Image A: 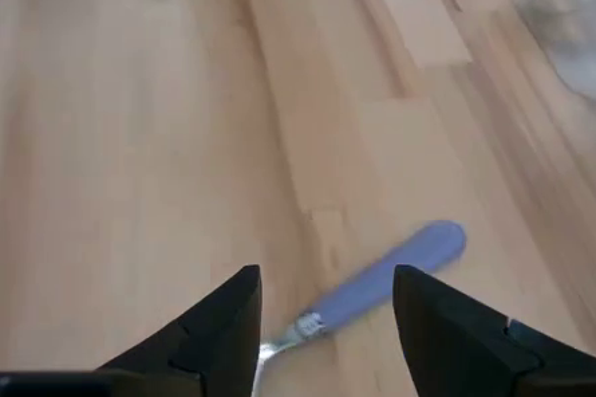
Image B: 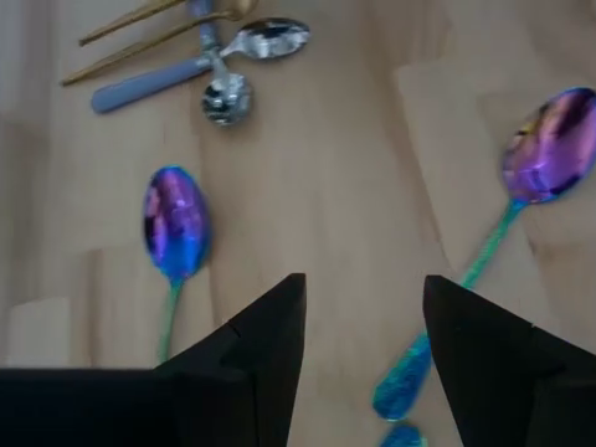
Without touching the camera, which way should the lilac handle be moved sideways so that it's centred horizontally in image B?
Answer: right
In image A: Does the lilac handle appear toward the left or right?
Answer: right
